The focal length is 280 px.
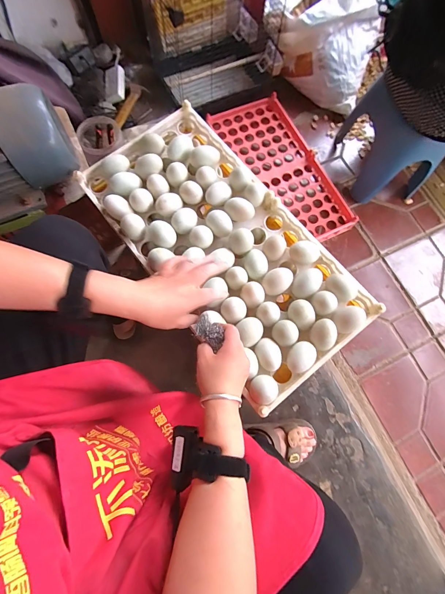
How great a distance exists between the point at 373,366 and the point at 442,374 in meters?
0.226

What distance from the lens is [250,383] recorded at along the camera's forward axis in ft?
1.565

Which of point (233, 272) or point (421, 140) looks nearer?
point (233, 272)

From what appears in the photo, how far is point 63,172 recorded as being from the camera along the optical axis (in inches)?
23.17

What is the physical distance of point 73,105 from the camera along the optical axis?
0.808 m

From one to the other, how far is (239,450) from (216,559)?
96 mm

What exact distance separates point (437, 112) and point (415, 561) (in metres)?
1.112

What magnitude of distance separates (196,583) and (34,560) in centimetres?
14.2

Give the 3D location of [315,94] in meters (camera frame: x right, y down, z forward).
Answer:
(0.374, -0.816, 1.150)

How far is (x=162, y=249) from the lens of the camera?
0.533 meters

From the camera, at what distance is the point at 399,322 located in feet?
3.064

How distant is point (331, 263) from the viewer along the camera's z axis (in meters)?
0.555

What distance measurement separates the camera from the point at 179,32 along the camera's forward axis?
108.8 centimetres

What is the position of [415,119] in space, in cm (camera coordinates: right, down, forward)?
(51.9, -47.8, 76.7)

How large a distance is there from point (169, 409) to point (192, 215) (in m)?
0.370

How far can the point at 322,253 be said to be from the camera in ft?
1.817

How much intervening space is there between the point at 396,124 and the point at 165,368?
1.001 m

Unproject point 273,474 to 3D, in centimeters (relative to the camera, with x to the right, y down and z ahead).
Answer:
(6.6, 23.1, 37.1)

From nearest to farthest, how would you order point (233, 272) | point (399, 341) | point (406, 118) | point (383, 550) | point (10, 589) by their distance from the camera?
point (10, 589), point (233, 272), point (383, 550), point (406, 118), point (399, 341)

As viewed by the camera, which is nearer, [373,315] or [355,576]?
[355,576]

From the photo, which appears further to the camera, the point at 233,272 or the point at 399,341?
the point at 399,341

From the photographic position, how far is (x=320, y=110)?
1162mm

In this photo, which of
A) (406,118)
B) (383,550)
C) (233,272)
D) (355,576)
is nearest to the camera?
(355,576)
